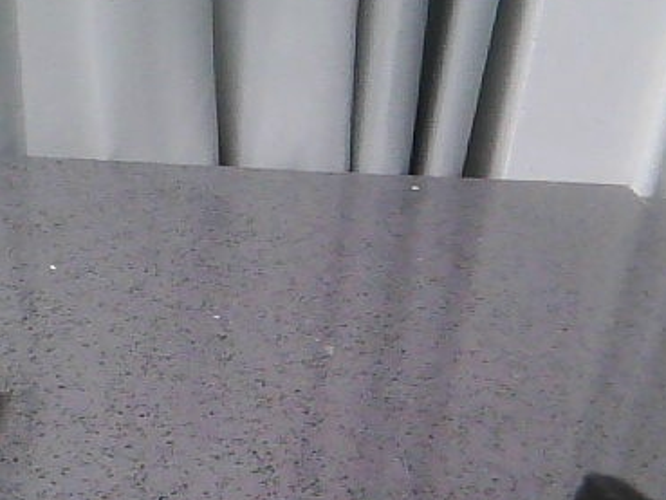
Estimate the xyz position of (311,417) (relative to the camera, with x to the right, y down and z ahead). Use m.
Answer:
(-0.011, 0.085, 0.443)

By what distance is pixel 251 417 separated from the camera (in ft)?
1.436

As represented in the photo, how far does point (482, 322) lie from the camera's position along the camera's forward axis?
54.5 cm

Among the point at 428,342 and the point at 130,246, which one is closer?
the point at 428,342

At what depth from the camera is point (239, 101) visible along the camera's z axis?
2.395 ft

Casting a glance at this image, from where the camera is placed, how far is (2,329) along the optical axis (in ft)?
1.603

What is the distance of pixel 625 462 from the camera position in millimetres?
434

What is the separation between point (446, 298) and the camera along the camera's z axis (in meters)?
0.567

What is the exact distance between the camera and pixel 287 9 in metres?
0.695

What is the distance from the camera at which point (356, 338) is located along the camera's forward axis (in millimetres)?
514

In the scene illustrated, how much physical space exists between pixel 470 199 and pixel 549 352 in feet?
0.735

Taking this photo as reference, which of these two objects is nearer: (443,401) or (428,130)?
(443,401)

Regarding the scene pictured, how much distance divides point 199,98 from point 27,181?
0.150m

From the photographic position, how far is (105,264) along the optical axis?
1.862 ft

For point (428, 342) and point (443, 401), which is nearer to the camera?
point (443, 401)

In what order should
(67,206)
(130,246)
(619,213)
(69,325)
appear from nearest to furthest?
(69,325) → (130,246) → (67,206) → (619,213)

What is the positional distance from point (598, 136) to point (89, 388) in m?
0.496

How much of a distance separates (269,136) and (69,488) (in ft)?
1.374

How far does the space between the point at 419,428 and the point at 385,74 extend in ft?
1.177

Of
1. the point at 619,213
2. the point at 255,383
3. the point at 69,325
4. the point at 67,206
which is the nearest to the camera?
the point at 255,383

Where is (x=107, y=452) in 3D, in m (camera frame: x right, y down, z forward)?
(-0.105, 0.094, 0.403)

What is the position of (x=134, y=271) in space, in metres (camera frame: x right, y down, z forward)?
(-0.128, 0.014, 0.564)

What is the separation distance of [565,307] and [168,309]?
251mm
